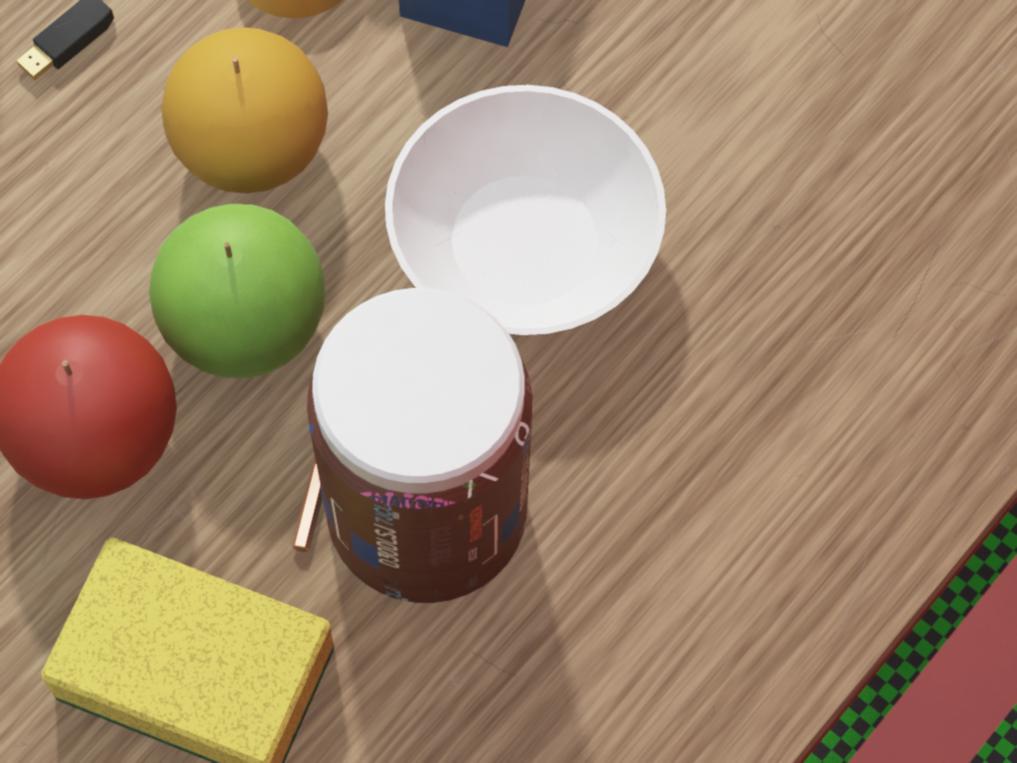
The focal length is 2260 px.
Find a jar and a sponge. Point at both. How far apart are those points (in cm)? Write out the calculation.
Jar: at (422, 443), depth ≈ 83.3 cm
Sponge: at (188, 658), depth ≈ 91.2 cm
Gap in the image plane ≈ 13.2 cm
Depth gap = 91.2 - 83.3 = 7.9 cm
Distance = √(gap in the image plane² + depth gap²) = √(13.2² + 7.9²) = 15.4 cm
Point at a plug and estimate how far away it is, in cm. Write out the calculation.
Pixel: (67, 37)
Edges: (52, 22), (77, 53)
Apparent size = √((77 - 52)² + (53 - 22)²) = 40 px
Real size ≈ 1.9 cm
Depth = focal length · real size / apparent size = 2260 · 1.9 / 40 = 107.3 cm
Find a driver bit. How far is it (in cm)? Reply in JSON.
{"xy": [308, 513], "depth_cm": 96.6}
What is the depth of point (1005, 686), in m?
0.497
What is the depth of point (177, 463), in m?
0.981
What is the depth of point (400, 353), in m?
0.847
